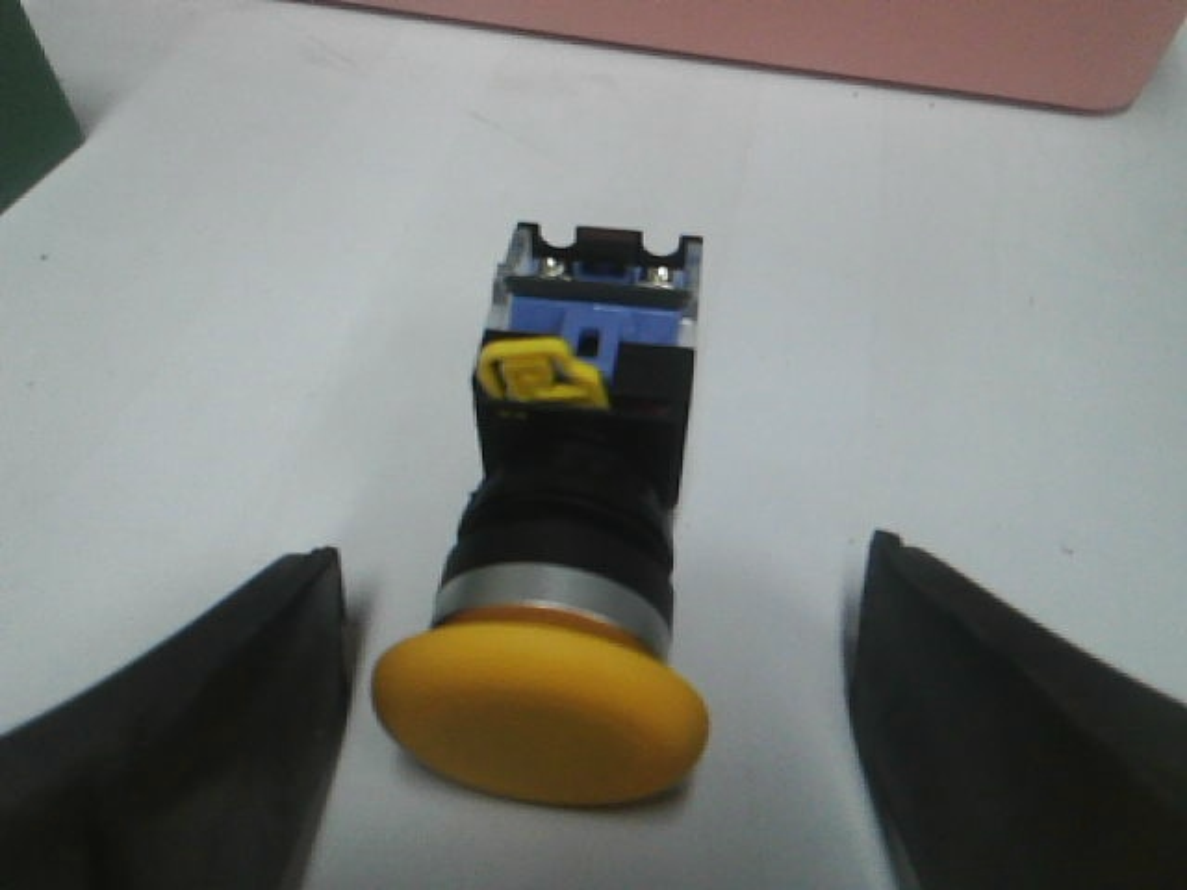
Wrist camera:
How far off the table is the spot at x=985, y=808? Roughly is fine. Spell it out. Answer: three centimetres
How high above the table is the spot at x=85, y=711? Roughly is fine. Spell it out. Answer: five centimetres
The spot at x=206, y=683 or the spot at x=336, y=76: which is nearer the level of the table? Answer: the spot at x=336, y=76
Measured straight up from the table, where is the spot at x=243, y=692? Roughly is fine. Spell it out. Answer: four centimetres
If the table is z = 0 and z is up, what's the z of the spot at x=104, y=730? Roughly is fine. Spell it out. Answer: five centimetres
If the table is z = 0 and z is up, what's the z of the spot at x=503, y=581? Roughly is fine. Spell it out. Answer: three centimetres
